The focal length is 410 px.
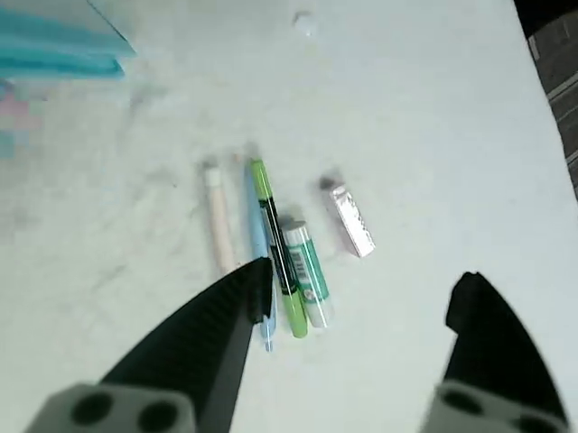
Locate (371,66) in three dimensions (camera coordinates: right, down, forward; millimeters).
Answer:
(66, -110, 312)

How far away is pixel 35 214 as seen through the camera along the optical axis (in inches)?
9.79

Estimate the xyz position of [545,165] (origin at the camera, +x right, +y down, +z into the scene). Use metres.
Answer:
(0.248, -0.043, 0.391)

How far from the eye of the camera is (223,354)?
0.09 meters

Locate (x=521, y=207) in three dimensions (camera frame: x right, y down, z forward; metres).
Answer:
(0.223, -0.004, 0.387)

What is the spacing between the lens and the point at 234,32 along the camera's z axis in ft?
0.90

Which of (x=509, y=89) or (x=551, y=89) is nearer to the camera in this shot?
(x=509, y=89)

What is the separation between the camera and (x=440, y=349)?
1.239ft

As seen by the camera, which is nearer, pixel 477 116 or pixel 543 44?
pixel 477 116

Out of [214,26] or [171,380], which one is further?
[214,26]

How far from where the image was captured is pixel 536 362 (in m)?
0.09

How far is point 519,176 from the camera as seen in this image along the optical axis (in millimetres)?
380

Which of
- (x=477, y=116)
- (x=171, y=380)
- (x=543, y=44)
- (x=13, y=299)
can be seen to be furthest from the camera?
(x=543, y=44)

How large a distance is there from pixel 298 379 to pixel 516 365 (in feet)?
0.87

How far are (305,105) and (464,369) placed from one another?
9.39 inches

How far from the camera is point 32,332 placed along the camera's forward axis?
25.6 centimetres

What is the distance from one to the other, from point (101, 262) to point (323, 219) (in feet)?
0.52

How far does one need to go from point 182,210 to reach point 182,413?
0.21 meters

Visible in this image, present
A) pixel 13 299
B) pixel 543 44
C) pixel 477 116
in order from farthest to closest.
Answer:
pixel 543 44 → pixel 477 116 → pixel 13 299

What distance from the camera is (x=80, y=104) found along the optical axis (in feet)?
0.82

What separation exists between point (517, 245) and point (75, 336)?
383mm

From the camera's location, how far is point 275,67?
0.29 metres

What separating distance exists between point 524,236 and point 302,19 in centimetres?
29.0
